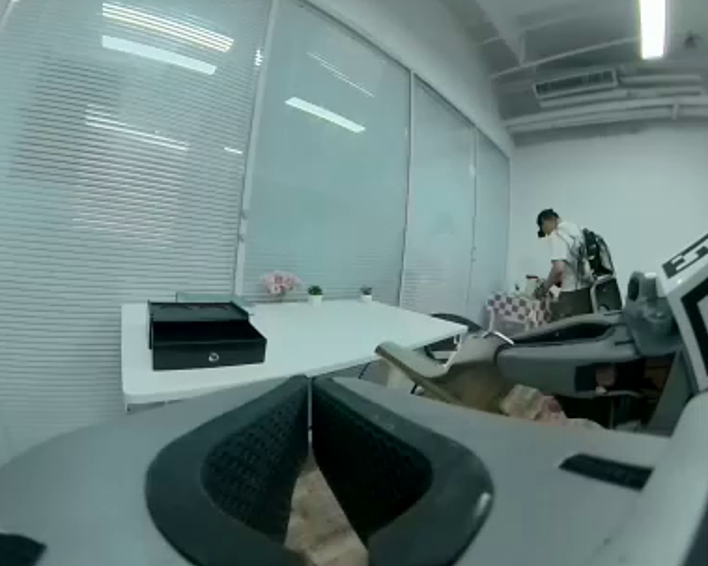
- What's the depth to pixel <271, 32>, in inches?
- Around 37.7 in.
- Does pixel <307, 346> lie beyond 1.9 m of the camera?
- No.
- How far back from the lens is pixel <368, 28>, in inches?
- Around 53.2 in.
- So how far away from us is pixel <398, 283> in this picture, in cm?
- Around 175.9 cm.
